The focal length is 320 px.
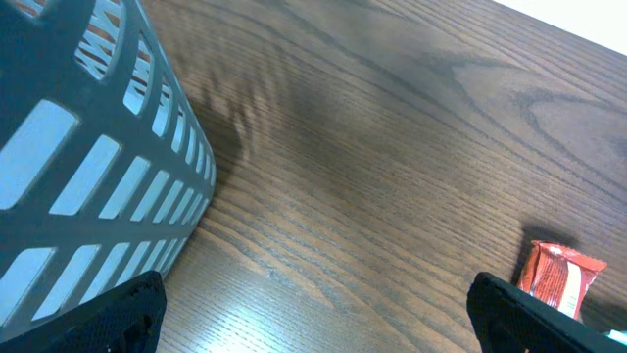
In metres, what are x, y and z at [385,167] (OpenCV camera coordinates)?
(0.064, -0.009, 0.289)

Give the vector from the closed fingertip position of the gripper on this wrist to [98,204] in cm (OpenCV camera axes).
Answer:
(-7.9, -2.4, 2.1)

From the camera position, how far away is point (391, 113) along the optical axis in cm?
30.0

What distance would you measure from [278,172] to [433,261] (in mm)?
155

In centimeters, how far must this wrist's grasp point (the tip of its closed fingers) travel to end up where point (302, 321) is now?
18.4

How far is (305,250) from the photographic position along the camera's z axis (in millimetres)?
270

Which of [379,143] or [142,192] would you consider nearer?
[142,192]

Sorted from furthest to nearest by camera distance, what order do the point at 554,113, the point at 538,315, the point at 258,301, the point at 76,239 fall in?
the point at 554,113, the point at 258,301, the point at 76,239, the point at 538,315

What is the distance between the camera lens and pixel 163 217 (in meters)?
0.18

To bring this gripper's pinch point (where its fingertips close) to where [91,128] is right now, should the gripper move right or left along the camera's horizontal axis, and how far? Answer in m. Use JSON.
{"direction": "left", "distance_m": 0.069}

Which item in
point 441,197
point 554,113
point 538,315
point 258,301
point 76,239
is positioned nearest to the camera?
point 538,315

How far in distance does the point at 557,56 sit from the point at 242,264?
0.37 m

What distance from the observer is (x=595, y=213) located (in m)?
0.29

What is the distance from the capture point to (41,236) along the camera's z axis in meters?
0.10

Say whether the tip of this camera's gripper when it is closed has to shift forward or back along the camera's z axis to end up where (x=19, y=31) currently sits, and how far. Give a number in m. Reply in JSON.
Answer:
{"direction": "back", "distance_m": 0.028}

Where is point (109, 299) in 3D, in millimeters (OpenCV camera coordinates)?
(-49, 29, 75)

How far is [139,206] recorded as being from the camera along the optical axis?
0.484 ft

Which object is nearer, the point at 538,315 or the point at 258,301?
the point at 538,315

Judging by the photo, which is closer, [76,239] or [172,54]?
[76,239]

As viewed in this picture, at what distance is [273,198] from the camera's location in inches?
10.90

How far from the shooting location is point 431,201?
0.28 m

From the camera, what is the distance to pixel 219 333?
0.832 feet

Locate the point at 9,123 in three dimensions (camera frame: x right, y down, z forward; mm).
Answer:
(-70, -12, 72)

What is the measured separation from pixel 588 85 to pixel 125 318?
1.381 feet

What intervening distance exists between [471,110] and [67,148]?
12.37 inches

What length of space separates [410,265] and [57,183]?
251 mm

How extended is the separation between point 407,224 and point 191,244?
7.30 inches
